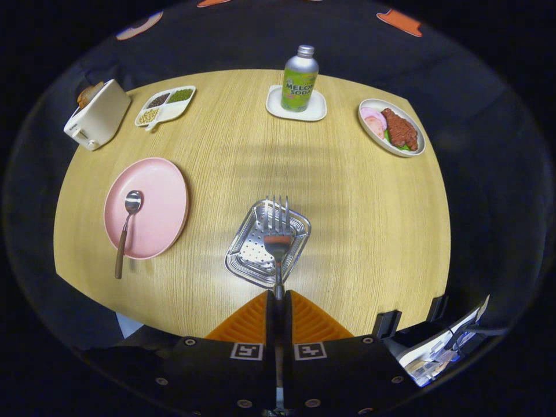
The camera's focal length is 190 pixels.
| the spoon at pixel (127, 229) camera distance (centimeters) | 26.3 |
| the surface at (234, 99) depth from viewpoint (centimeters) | 38.4 |
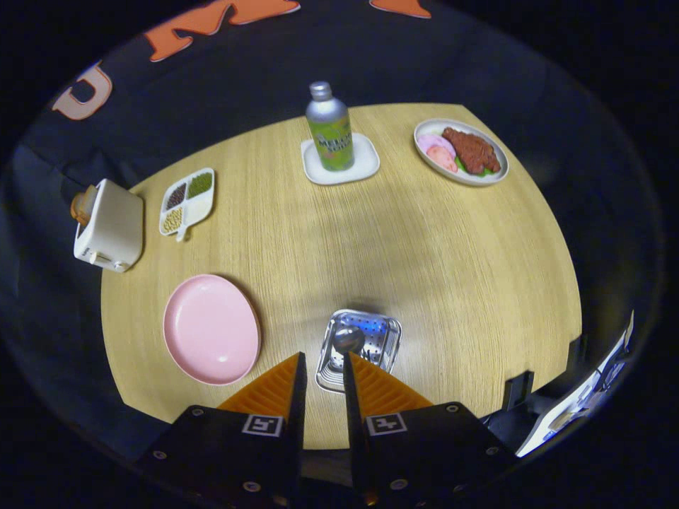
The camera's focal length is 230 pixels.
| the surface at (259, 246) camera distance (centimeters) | 36.7 |
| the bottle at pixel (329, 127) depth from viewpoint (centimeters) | 27.3 |
